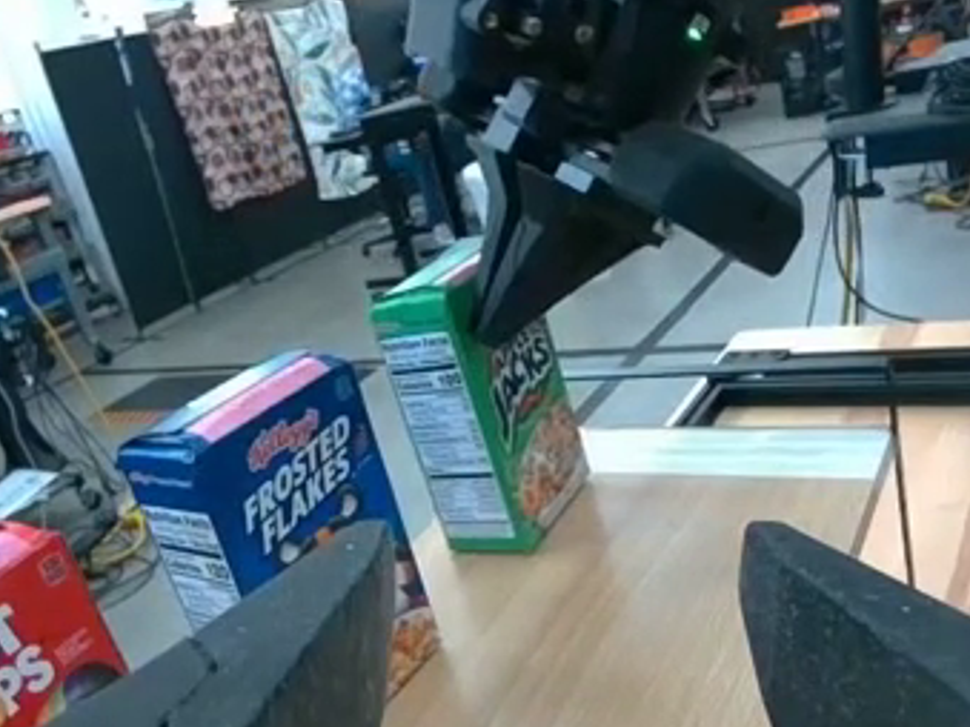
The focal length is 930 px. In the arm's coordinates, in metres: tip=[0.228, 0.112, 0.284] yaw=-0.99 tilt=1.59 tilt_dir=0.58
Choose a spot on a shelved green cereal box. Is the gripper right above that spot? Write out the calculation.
Shelved green cereal box: pixel (485, 405)
Spot straight below the gripper: below the image
Error right in the image ~ -0.028 m
Error up in the image ~ 0.261 m
Image right, in the arm's axes = (cos(yaw), sin(yaw)) = (cos(-0.99), sin(-0.99)) = (0.549, -0.836)
Image up, in the arm's axes = (-sin(yaw), cos(yaw)) = (0.836, 0.549)
Move = error right * image right + error up * image up = -0.028 * (0.549, -0.836) + 0.261 * (0.836, 0.549) = (0.203, 0.167) m
New position = tip + move = (0.228, 0.112) + (0.203, 0.167) = (0.431, 0.279) m
Distance to move = sqrt(0.203**2 + 0.167**2) = 0.263 m
Lined up (within 0.02 m)? 0.263 >= 0.02, so no
